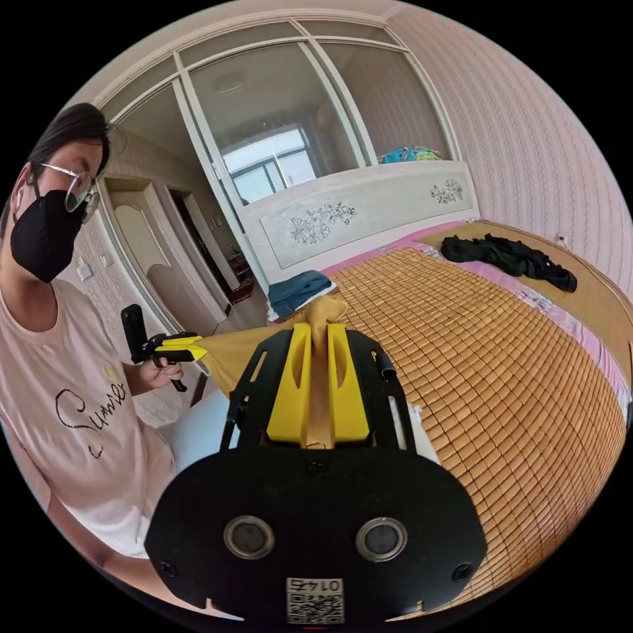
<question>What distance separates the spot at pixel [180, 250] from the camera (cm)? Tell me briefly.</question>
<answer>Looks like 171.7 centimeters.</answer>
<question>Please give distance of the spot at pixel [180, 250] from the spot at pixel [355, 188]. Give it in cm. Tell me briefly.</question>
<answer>Estimated: 199.8 centimeters.</answer>
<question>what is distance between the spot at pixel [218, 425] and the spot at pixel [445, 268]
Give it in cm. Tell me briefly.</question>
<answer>Looks like 95.1 centimeters.</answer>
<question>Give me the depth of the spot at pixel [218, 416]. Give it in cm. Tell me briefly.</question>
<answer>About 37.3 centimeters.</answer>
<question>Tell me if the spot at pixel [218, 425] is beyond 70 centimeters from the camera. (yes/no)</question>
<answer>no</answer>
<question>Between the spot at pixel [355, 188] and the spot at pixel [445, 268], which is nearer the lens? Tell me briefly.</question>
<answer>the spot at pixel [445, 268]</answer>
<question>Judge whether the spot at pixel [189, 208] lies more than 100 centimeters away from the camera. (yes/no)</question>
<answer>yes</answer>
